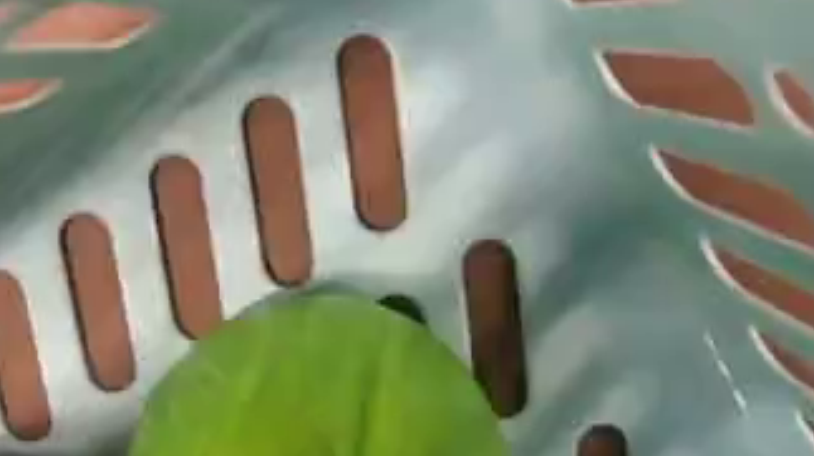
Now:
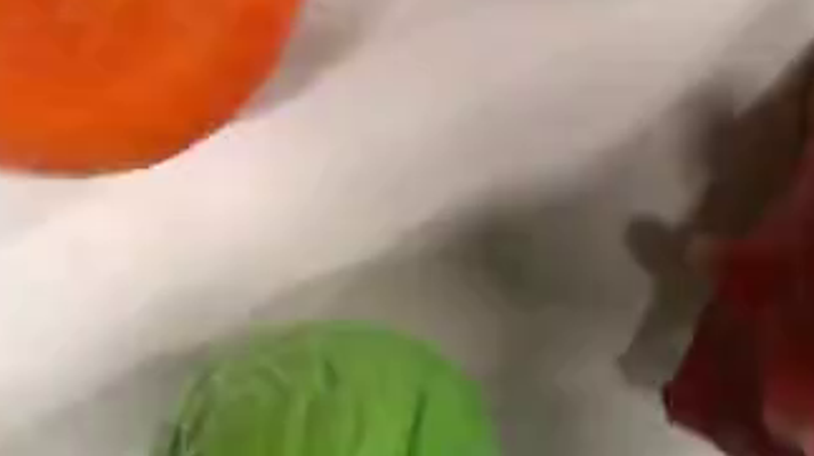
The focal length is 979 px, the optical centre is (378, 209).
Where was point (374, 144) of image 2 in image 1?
out of view
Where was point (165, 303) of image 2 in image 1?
out of view
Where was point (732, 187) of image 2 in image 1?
out of view
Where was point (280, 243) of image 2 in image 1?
out of view
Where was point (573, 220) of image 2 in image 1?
out of view
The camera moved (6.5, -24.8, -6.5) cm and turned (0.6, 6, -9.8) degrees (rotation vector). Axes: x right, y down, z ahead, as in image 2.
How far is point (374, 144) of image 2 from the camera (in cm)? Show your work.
Same point in image 1: out of view, so can't triangulate
Depth ≈ 20.1 cm
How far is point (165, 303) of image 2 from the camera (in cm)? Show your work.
Same point in image 1: out of view, so can't triangulate
Depth ≈ 20.5 cm
